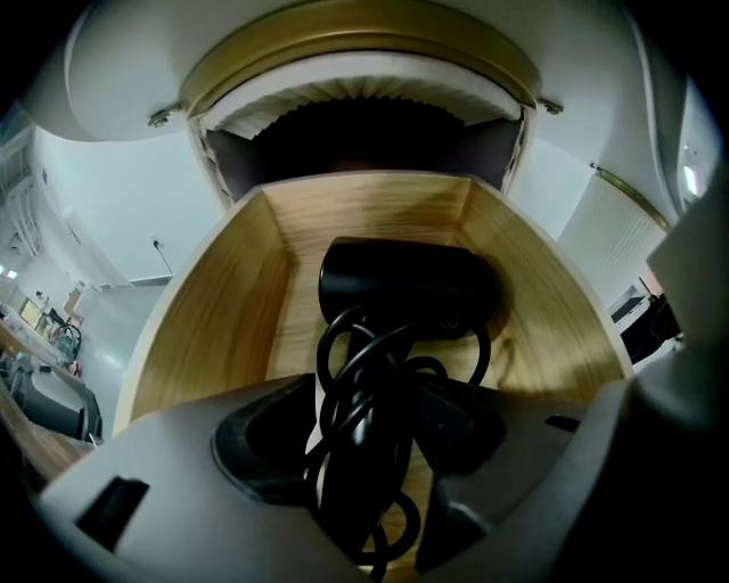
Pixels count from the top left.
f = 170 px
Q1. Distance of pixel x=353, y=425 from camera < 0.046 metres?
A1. no

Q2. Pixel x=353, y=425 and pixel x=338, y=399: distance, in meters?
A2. about 0.016 metres

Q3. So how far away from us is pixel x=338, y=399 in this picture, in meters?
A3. about 0.082 metres

